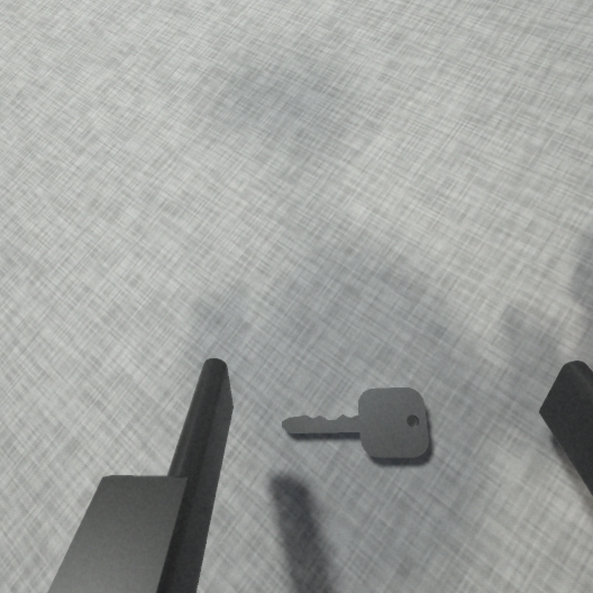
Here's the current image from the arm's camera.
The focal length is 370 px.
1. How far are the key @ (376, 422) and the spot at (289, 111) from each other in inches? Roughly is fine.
6
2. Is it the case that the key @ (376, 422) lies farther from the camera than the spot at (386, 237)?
no
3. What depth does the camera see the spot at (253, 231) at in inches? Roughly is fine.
6
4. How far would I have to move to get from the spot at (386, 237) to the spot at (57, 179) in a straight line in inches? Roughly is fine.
7
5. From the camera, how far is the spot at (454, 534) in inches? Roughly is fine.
5
